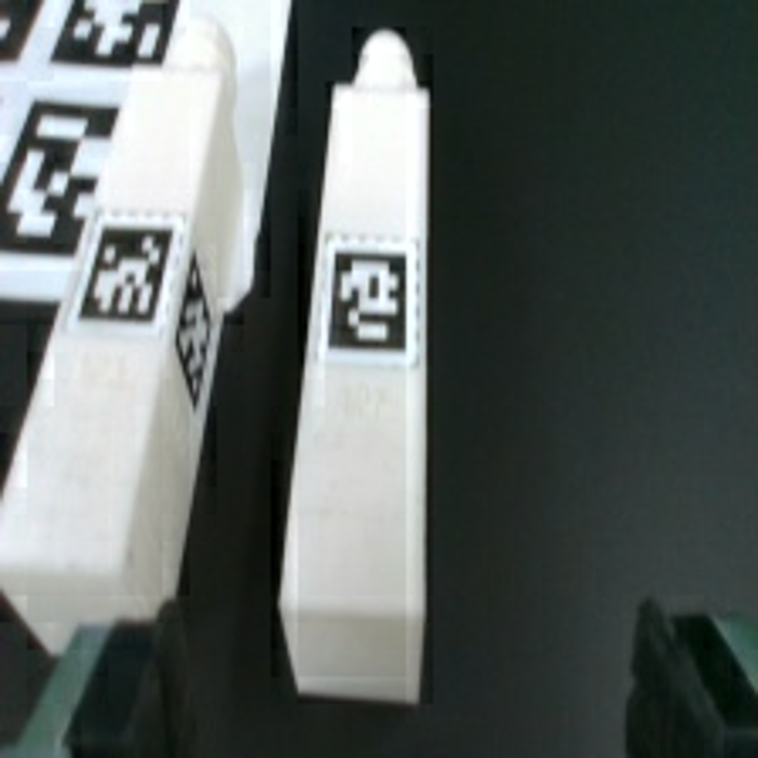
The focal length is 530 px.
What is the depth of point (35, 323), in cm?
17.9
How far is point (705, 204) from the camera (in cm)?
19.8
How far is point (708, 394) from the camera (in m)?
0.168
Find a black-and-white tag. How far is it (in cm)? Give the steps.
Location: (96, 32)
Edge pixels: (62, 33), (167, 33)
Span in pixels = 167 - 62 = 105 px
Actual span ≈ 4.6 cm
Depth = focal length × actual span / span in pixels = 530 × 4.6 / 105 = 23.2 cm
